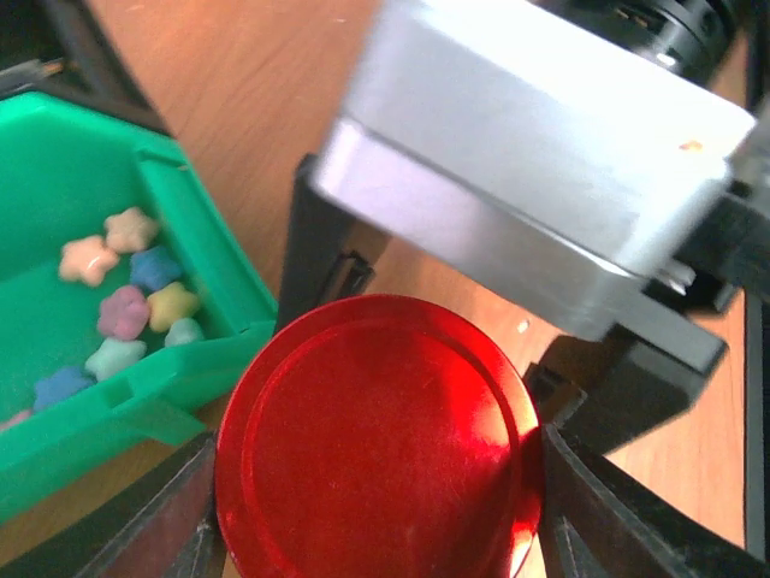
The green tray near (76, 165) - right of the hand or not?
nope
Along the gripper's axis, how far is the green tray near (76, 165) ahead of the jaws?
about 11.7 cm
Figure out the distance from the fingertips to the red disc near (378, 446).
about 0.9 cm
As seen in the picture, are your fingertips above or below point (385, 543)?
above
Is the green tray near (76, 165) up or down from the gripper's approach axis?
up
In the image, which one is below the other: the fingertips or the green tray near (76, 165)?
the fingertips
